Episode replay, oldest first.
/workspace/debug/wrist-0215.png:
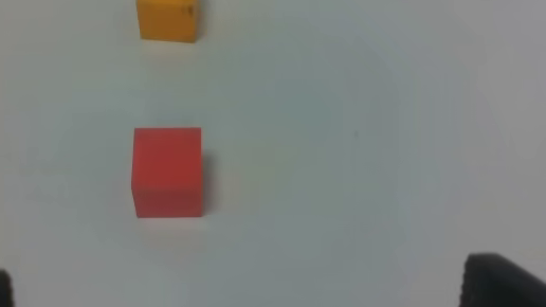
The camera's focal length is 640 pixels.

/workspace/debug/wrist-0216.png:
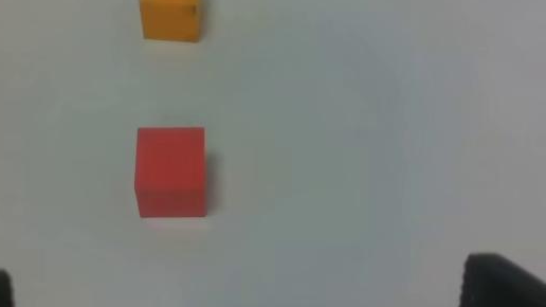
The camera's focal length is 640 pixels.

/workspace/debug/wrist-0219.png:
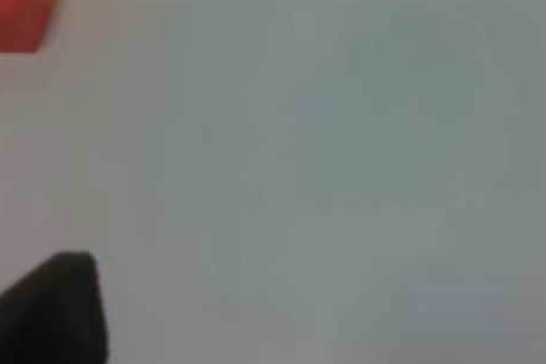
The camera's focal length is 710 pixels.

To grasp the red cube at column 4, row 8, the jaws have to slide left.
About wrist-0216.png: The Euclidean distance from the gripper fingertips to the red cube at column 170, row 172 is two hundred forty-eight millimetres.
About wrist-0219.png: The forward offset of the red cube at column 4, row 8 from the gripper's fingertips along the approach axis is three hundred thirty-four millimetres.
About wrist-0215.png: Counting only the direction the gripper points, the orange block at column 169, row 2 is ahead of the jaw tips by three hundred forty-seven millimetres.
